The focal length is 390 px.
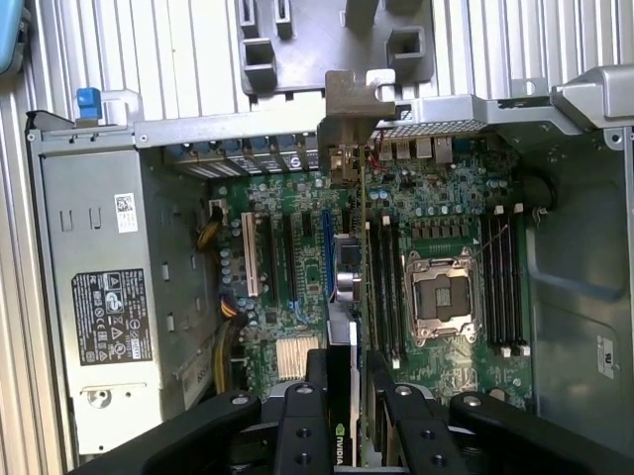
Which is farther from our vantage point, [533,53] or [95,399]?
[533,53]

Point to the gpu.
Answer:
(346,278)

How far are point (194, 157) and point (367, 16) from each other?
0.24 m

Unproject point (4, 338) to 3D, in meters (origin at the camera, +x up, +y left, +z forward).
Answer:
(-0.108, 0.347, 0.429)

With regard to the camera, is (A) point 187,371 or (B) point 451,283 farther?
(B) point 451,283

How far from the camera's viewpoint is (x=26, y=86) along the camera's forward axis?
1.367 ft

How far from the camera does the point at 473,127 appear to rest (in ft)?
1.00

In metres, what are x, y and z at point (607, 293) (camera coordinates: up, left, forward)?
(-0.038, -0.215, 0.287)

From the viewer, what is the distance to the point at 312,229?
40.5cm

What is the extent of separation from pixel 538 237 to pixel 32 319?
547mm

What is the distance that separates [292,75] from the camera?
41.4 centimetres

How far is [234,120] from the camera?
10.01 inches

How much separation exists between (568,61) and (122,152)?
0.45 meters

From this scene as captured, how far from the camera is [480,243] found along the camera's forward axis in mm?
405

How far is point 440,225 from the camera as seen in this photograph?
404 millimetres

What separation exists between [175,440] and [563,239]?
0.36m

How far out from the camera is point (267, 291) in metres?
0.41
